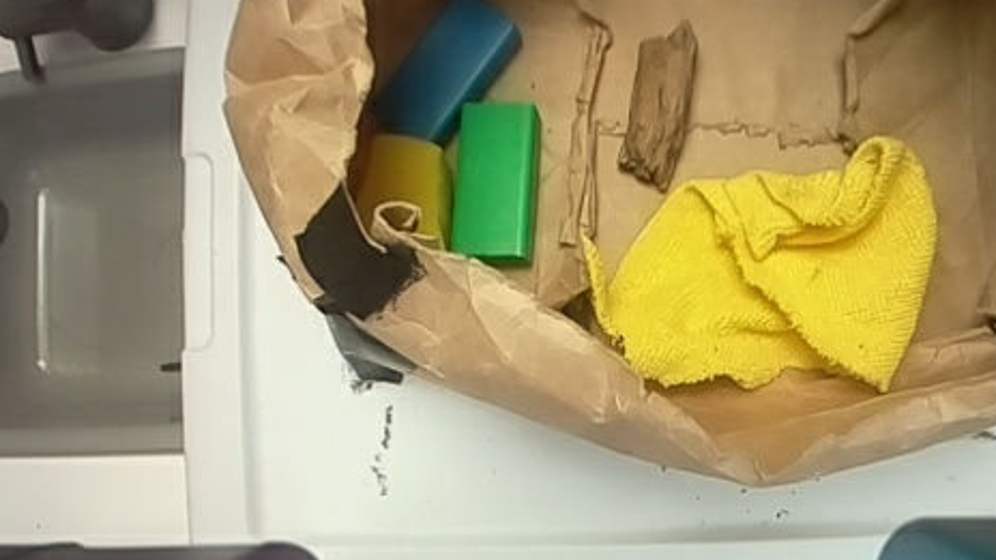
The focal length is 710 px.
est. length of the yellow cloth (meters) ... 0.119
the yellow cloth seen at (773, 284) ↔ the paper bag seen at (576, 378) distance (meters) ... 0.126
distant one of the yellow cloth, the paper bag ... yellow cloth
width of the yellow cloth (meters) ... 0.076
